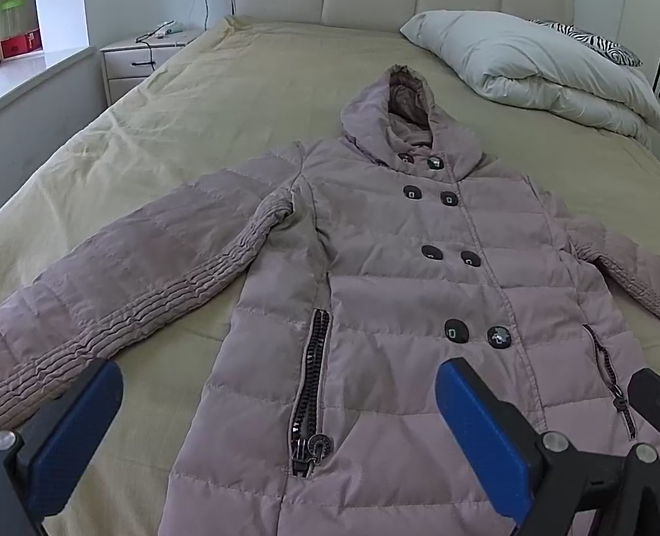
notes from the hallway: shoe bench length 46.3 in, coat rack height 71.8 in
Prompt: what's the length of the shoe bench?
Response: 46.3 in

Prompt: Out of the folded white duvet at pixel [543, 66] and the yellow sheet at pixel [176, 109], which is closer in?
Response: yellow sheet

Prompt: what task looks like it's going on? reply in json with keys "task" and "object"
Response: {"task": "probably folding or arranging clothing", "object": "quilted hooded coat"}

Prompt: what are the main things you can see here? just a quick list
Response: hooded coat, bed, white duvet, nightstand

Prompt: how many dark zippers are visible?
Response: two

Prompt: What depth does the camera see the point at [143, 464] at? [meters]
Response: 0.224

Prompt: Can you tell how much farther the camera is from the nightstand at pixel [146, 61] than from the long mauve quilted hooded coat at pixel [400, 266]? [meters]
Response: 1.013

